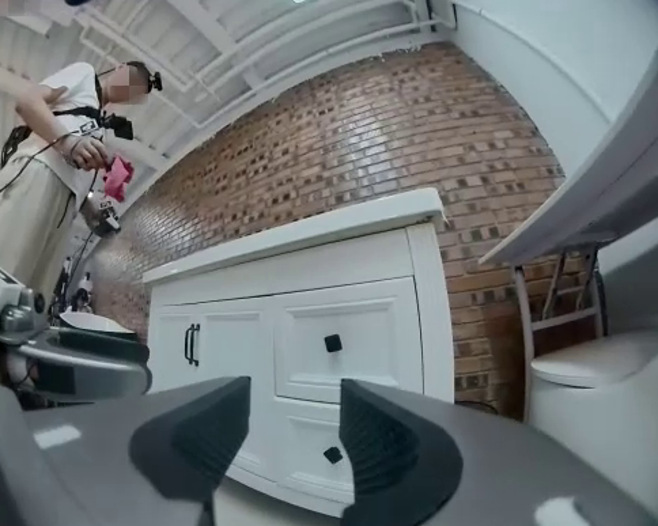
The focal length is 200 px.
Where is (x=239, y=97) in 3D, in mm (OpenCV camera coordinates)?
(-805, -1678, 1627)

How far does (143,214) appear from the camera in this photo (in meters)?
2.223

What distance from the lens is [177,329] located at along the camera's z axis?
1.768 feet

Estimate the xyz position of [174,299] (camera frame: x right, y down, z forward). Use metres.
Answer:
(-0.531, 0.122, 0.579)

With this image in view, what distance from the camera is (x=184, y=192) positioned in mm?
1762

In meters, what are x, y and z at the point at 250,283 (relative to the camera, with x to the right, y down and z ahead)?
(-0.190, 0.049, 0.474)

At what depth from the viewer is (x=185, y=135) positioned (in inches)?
74.45

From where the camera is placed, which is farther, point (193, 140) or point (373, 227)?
point (193, 140)

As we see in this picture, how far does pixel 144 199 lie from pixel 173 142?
1.126m

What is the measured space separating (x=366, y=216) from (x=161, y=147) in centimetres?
305.1

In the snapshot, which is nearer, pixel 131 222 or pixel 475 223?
pixel 475 223

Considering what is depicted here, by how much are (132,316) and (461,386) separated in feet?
9.467

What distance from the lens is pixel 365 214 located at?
0.379 metres

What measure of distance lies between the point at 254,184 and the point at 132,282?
2121mm

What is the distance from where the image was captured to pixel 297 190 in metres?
1.143

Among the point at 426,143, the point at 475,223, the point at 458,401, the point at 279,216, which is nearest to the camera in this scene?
the point at 458,401

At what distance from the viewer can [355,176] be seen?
3.344 feet

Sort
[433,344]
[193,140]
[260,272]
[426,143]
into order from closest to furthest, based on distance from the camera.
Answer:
[433,344] → [260,272] → [426,143] → [193,140]

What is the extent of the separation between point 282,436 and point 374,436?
0.403 metres

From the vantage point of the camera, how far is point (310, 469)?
0.972ft

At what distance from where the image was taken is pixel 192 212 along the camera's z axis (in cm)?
157.5

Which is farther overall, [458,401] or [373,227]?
[458,401]

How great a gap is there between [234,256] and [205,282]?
6.53 inches
